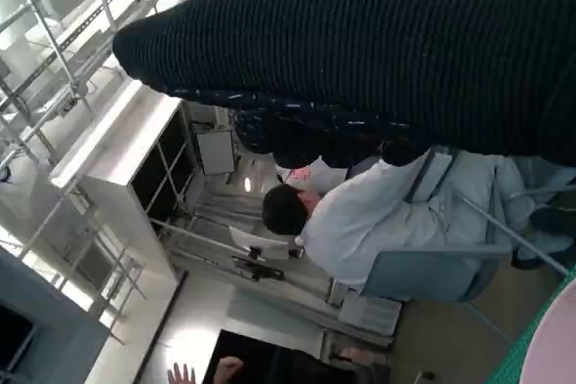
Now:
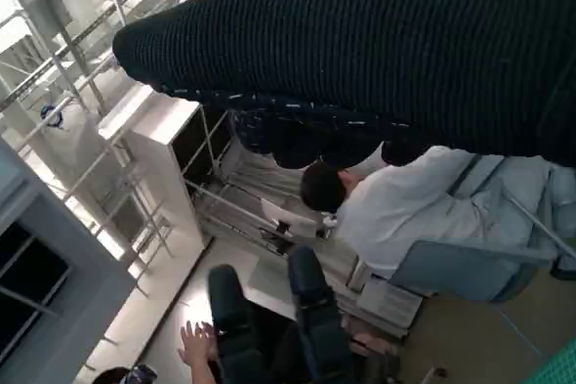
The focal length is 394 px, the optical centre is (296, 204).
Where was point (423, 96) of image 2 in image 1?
on the gripper
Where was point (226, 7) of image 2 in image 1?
on the gripper
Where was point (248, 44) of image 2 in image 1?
moved
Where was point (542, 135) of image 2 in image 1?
on the gripper
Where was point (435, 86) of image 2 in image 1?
on the gripper
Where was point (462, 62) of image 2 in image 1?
on the gripper
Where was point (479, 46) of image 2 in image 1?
on the gripper
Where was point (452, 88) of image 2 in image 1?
on the gripper
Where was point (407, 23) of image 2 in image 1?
on the gripper
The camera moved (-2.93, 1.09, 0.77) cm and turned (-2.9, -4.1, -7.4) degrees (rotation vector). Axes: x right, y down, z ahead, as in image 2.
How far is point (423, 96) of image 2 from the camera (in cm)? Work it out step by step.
In image 1: it moves with the camera, so can't triangulate
Depth by eye: about 6.8 cm
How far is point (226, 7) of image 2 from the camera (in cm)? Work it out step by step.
In image 1: it moves with the camera, so can't triangulate
Depth by eye: about 7.6 cm
